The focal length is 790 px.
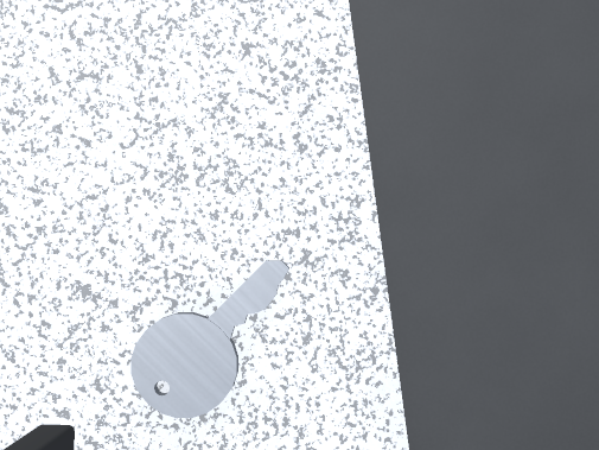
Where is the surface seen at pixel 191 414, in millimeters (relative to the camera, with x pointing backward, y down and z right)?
(-212, 51, -28)

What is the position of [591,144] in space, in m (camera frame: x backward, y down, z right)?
(-0.210, -0.022, 0.080)

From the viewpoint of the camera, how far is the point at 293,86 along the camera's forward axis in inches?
8.40

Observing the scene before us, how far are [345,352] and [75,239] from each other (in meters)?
0.08

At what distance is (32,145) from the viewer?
0.22m

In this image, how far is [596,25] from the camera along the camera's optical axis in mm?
210

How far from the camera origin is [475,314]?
0.21 metres

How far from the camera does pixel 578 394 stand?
8.28 inches

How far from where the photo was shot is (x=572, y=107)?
8.27 inches

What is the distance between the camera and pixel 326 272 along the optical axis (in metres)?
0.21

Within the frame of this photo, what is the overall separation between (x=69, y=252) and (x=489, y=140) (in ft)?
0.38

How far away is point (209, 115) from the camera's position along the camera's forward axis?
0.21 m

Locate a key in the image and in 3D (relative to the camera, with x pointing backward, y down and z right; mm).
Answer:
[199,349], at (-212, 33, -26)
